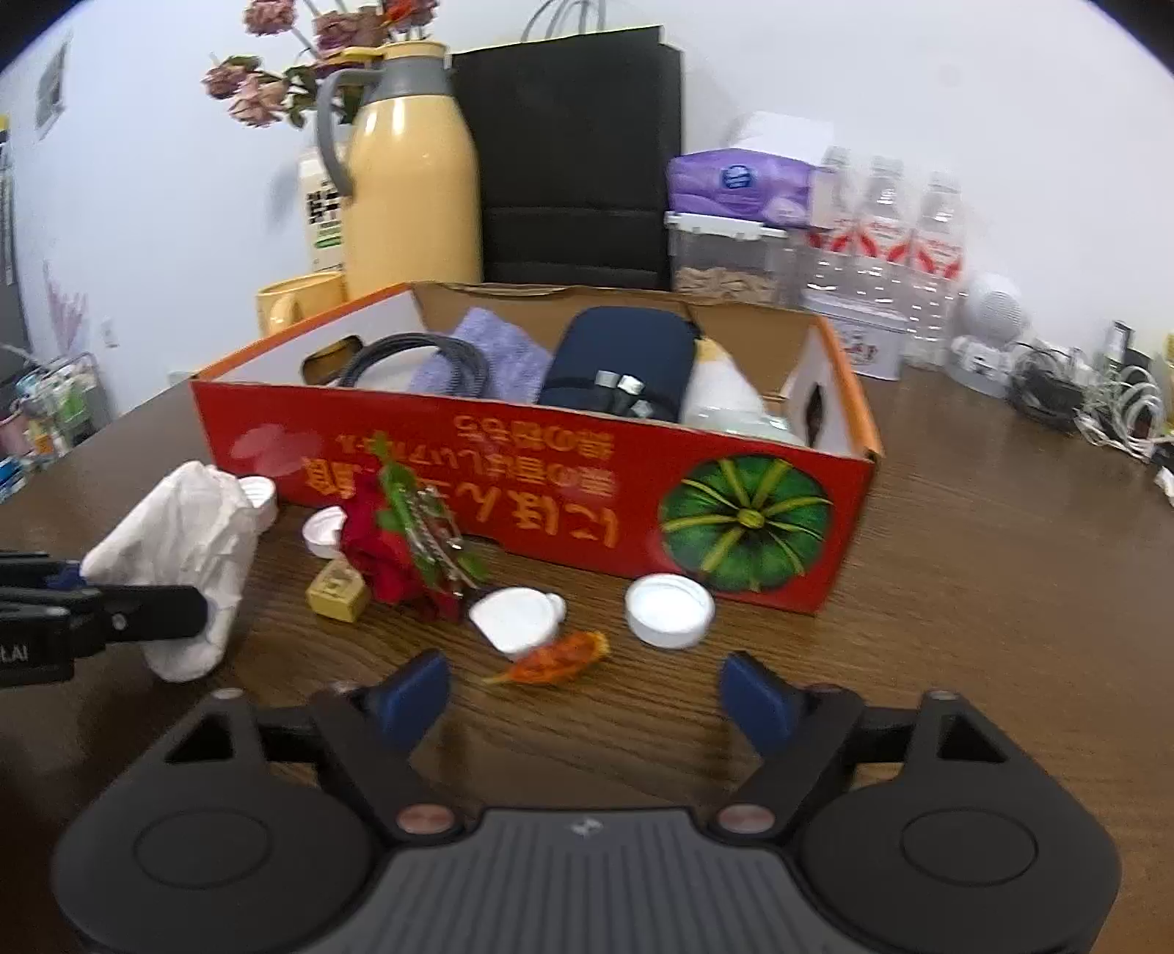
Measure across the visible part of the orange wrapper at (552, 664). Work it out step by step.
True size ≈ 3.5 cm
Edges: (510, 684), (607, 639)
Size in the image = √((607 − 510)² + (684 − 639)²) = 107 px
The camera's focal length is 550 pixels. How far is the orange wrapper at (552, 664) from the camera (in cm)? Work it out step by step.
Depth = focal length × true size / size in the image = 550 × 3.5 / 107 = 18.0 cm
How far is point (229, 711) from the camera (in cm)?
7.3
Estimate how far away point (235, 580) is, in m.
0.172
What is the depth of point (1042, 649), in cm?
17.8
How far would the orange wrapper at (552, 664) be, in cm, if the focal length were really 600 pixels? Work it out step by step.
Depth = focal length × true size / size in the image = 600 × 3.5 / 107 = 19.6 cm
